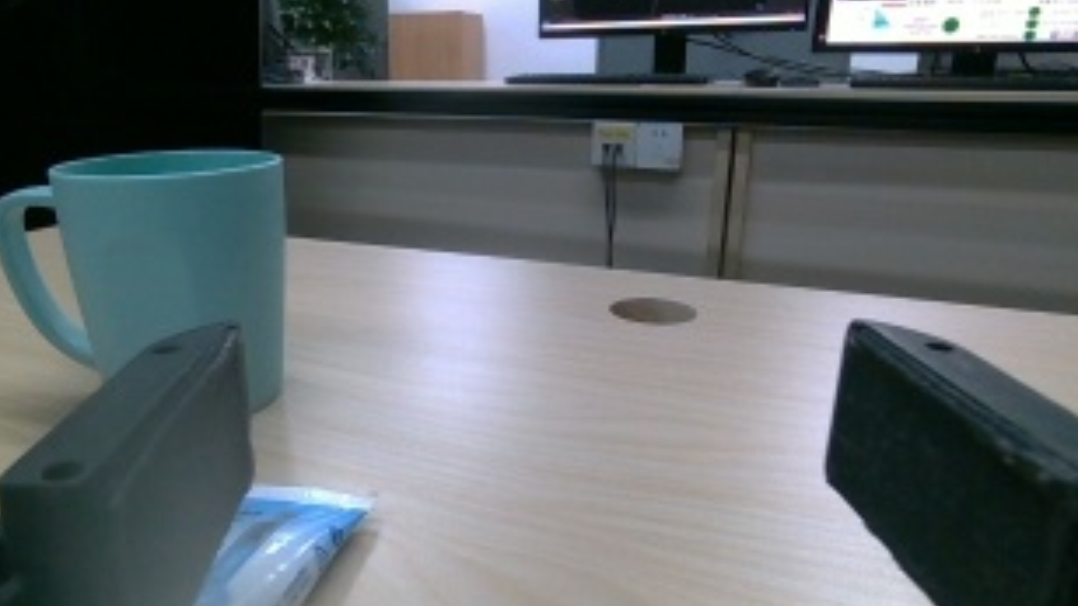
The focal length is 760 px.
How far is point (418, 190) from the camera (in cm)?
165.5
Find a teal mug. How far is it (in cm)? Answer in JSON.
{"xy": [169, 215], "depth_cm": 26.5}
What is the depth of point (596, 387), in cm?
33.9
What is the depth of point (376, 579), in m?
0.214
